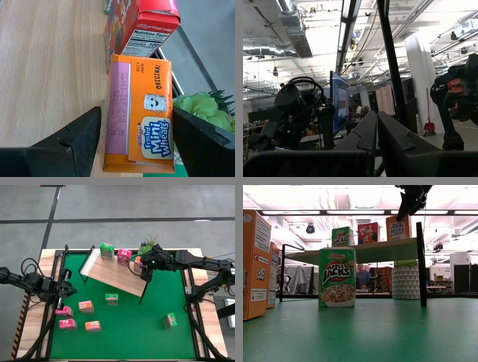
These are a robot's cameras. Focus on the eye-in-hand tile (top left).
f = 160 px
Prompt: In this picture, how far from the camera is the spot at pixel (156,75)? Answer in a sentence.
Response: The range from the camera to the spot at pixel (156,75) is 10.2 centimeters.

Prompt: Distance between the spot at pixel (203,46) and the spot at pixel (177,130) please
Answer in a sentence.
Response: The Euclidean distance from the spot at pixel (203,46) to the spot at pixel (177,130) measures 187.5 centimeters.

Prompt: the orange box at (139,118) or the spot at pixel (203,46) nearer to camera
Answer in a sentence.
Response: Of the orange box at (139,118) and the spot at pixel (203,46), the lower depth value goes to the orange box at (139,118).

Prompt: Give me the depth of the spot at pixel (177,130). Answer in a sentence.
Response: The camera is separated from the spot at pixel (177,130) by 9.2 centimeters.

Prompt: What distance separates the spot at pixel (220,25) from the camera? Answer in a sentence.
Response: The camera sees the spot at pixel (220,25) at a depth of 187.0 centimeters.

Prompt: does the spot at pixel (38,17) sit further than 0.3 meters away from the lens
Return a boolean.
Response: False

